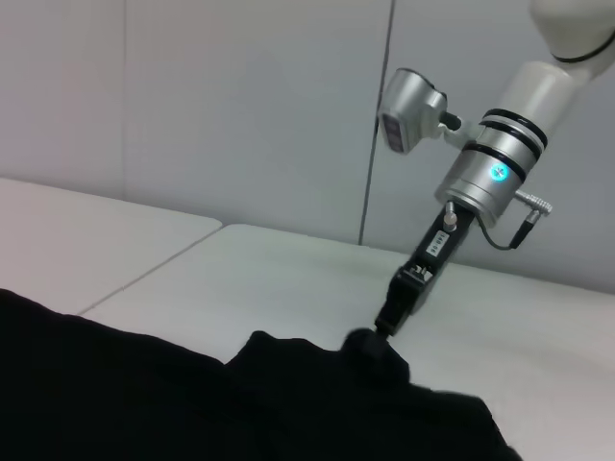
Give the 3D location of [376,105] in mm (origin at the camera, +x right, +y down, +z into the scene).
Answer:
(100, -171, 776)

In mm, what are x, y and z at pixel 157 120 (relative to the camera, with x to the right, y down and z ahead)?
(-211, -167, 861)

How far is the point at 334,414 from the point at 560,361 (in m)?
0.26

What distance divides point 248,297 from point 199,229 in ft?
0.74

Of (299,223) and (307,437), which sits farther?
(299,223)

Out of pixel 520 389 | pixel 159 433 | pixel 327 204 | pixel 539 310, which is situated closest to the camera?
pixel 159 433

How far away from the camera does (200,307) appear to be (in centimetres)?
58.9

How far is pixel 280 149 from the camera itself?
0.83 metres

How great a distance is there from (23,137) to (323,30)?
502 mm

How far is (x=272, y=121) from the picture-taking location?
818 millimetres

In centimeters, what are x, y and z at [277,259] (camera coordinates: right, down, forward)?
(-3.0, 3.3, 74.2)

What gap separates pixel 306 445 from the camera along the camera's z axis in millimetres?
393

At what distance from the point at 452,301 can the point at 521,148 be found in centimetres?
25.0

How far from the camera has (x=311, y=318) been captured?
1.948 ft

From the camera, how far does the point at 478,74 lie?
0.73m

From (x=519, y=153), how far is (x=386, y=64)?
1.083ft

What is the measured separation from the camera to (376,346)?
1.581ft

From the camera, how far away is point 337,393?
456 millimetres

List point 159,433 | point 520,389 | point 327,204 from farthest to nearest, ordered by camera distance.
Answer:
point 327,204
point 520,389
point 159,433

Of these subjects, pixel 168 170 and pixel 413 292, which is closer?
pixel 413 292

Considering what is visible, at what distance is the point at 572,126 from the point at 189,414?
57.1 centimetres

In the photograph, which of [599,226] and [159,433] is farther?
[599,226]

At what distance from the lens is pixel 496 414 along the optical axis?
46.8cm
